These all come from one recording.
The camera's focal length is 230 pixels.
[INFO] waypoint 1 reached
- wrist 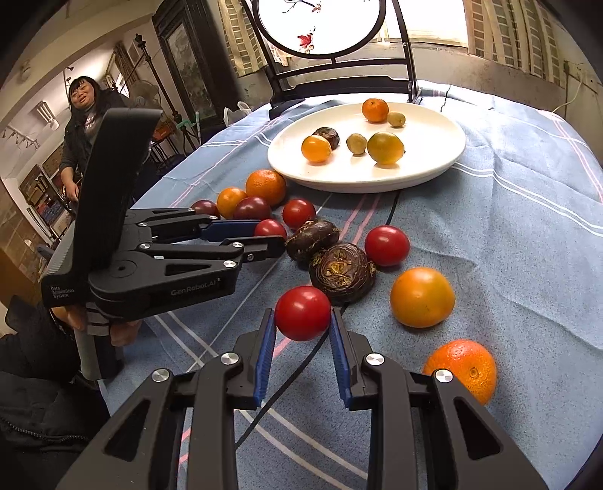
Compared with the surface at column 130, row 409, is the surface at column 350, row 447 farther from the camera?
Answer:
Yes
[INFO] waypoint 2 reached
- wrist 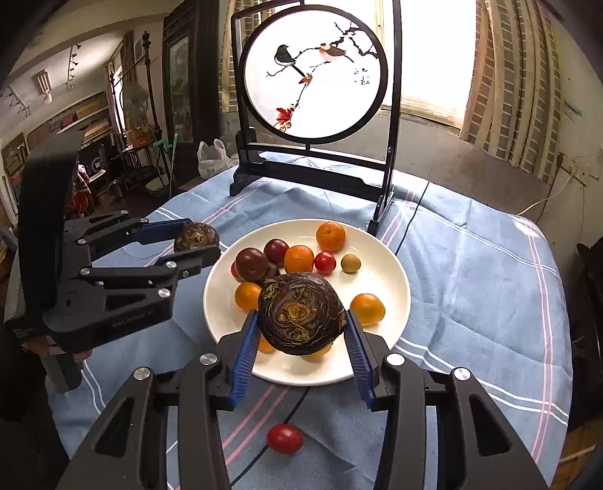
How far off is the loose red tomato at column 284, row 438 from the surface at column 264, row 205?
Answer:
Approximately 40.3 cm.
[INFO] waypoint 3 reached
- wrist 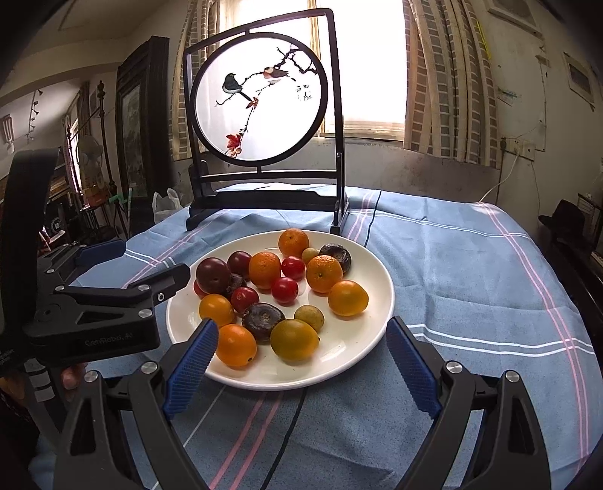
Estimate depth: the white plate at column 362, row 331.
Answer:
About 21.4 cm.
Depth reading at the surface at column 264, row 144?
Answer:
Maybe 42.3 cm.
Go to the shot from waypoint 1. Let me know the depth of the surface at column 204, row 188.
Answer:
The camera is 31.5 cm from the surface at column 204, row 188.
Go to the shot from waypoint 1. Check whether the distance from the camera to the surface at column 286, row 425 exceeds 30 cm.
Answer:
No
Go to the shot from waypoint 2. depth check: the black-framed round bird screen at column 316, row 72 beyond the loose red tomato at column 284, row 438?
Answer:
Yes
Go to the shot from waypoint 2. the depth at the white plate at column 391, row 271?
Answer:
Looks like 29.4 cm.
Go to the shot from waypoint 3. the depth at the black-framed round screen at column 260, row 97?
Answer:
About 37.2 cm from the camera.
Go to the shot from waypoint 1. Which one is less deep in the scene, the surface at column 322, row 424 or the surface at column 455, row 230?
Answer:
The surface at column 322, row 424 sits closer.
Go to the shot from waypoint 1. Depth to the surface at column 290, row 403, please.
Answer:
11.9 cm or so.
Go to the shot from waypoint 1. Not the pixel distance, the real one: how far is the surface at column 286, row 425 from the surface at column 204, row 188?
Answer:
Roughly 31.9 cm.
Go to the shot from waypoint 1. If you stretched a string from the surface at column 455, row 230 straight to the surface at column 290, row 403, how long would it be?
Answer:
They're about 17.9 cm apart.
